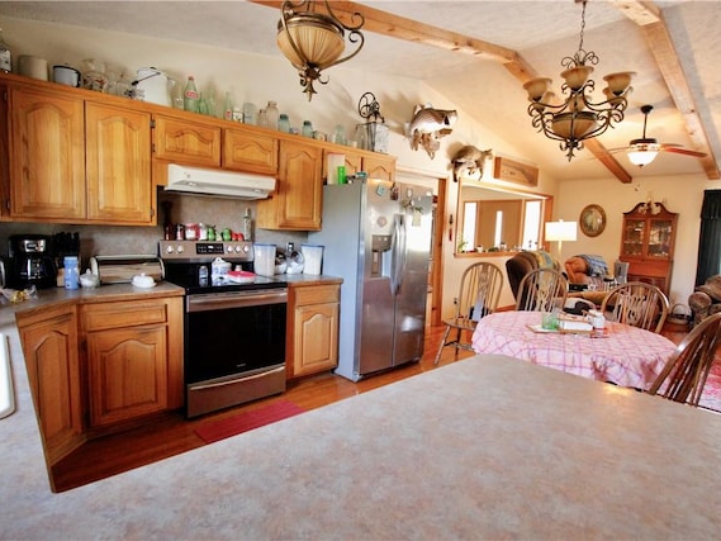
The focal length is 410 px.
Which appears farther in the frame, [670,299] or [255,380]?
[670,299]

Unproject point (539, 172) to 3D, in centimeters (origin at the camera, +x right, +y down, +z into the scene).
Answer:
(304, -166, 701)

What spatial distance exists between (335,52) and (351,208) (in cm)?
179

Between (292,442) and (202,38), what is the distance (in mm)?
3128

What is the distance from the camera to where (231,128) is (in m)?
2.98

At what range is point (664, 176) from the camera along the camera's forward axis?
6489mm

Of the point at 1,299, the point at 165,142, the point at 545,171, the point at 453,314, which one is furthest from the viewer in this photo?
the point at 545,171

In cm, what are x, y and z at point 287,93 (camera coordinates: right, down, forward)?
(-64, -154, 359)

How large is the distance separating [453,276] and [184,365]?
3.73m

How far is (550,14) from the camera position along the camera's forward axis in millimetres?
3051

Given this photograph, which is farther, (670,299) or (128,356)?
(670,299)

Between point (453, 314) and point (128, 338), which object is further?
point (453, 314)

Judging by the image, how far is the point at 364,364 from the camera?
11.5 ft

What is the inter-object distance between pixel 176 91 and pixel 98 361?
6.36ft

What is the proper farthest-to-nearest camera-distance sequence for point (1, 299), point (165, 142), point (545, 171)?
point (545, 171) > point (165, 142) > point (1, 299)

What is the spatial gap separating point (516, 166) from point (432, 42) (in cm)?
356

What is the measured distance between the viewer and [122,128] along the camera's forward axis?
2.54 m

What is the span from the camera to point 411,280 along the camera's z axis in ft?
12.2

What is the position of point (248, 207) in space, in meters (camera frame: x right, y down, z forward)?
(-0.94, -0.53, 3.48)

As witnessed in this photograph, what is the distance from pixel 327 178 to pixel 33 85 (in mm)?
2044

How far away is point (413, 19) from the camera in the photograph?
301 centimetres

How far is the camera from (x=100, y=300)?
2291 millimetres

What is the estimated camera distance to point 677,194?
6.38 metres
